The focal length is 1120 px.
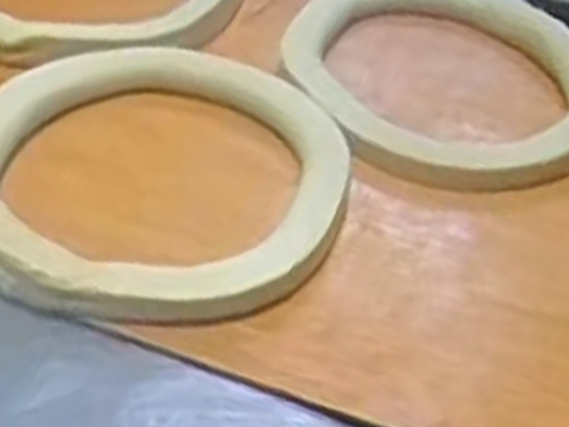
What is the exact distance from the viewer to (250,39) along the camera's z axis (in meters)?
0.862

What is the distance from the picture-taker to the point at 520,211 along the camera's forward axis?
0.688m

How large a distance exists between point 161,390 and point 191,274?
0.238 feet

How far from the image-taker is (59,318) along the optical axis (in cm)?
60.4

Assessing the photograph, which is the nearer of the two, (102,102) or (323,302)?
(323,302)

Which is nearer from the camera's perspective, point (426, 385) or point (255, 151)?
point (426, 385)

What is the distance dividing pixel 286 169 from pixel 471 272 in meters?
0.138

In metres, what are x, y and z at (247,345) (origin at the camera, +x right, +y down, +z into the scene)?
(-0.019, 0.069, 0.590)

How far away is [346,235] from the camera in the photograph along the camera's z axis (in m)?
0.664

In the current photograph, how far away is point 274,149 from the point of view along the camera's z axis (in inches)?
28.46

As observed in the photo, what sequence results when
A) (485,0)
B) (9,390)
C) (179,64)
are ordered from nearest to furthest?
(9,390) → (179,64) → (485,0)

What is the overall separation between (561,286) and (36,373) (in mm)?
293

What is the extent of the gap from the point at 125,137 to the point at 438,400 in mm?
280

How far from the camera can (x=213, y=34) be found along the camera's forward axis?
2.818 feet

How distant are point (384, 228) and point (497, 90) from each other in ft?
0.543

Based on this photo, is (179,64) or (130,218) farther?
(179,64)

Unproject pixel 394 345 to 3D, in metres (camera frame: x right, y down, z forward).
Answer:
(0.059, 0.071, 0.602)

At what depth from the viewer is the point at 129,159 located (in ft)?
2.345

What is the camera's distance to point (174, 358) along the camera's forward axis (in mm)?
585

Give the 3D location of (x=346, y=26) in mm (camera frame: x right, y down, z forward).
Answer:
(45, -136, 816)

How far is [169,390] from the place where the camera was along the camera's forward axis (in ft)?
1.879

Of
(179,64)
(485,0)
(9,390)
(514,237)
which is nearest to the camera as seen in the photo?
(9,390)

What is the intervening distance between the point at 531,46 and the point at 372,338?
0.307 meters
